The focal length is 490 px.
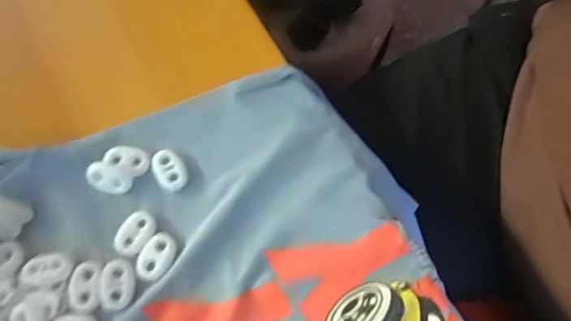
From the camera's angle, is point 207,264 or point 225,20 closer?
point 207,264

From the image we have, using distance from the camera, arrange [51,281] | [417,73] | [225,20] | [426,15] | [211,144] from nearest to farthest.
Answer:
[51,281], [211,144], [417,73], [225,20], [426,15]

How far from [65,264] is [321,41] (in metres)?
0.409

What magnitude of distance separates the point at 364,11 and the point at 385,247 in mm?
401

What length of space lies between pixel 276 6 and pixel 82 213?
15.10 inches

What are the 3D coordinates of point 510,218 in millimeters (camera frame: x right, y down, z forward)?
(146, 38, 317)

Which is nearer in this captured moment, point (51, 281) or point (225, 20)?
point (51, 281)

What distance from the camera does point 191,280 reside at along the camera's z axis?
23.0 centimetres

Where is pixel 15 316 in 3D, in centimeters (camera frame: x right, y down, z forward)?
(-11.8, 6.8, 21.4)

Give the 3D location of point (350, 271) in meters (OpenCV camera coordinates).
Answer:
(0.032, 0.054, 0.237)

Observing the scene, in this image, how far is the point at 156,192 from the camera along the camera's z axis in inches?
9.79

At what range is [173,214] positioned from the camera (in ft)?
0.801

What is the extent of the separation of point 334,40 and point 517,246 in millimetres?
326

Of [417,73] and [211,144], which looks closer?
[211,144]

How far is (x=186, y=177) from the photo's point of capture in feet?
0.812

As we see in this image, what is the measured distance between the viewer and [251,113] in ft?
0.864

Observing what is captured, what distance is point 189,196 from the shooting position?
0.811ft

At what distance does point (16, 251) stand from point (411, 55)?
11.48 inches

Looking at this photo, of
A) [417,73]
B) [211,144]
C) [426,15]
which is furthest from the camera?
[426,15]

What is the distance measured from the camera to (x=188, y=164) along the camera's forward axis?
0.254 metres

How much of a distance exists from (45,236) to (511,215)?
27.3 centimetres

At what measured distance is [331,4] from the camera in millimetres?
558

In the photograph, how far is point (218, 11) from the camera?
0.609 m
